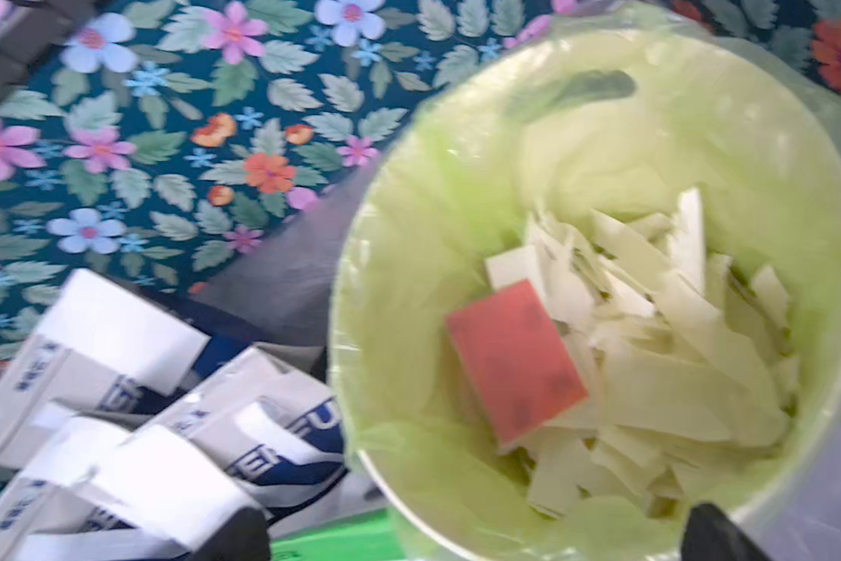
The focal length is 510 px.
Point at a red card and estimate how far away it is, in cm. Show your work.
Pixel: (521, 369)
Edge pixels: (473, 384), (562, 342)
Size in the image = √((562 - 473)² + (384 - 342)²) = 98 px
True size ≈ 6.8 cm
Depth = focal length × true size / size in the image = 510 × 6.8 / 98 = 35.4 cm
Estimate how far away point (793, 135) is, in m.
0.237
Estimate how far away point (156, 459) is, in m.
0.393
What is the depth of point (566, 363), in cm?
35.5
